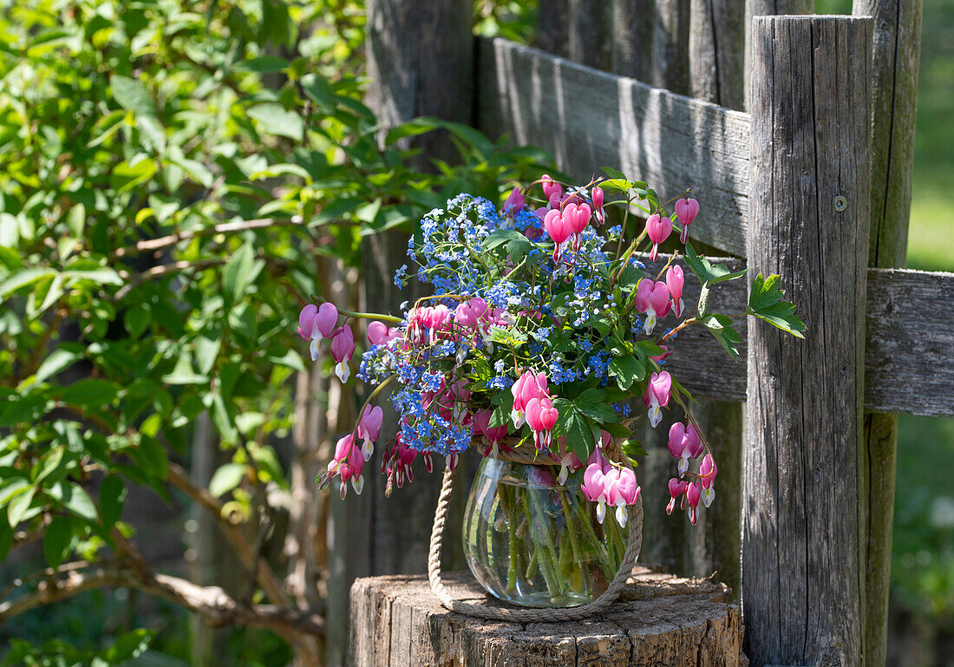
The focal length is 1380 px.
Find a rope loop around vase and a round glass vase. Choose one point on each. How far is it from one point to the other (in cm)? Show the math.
Rope loop around vase: at (526, 612), depth ≈ 90.7 cm
Round glass vase: at (538, 537), depth ≈ 90.7 cm
Difference in the image plane ≈ 5.0 cm
Depth difference = 90.7 − 90.7 = 0.0 cm
Distance = √(difference in the image plane² + depth difference²) = √(5.0² + 0.0²) = 5.0 cm
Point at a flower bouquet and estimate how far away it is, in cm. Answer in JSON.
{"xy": [539, 373], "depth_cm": 82.9}
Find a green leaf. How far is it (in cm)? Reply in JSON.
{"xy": [774, 305], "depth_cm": 85.4}
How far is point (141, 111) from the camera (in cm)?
116.0
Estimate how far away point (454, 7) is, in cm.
126.2
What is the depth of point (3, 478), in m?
1.097
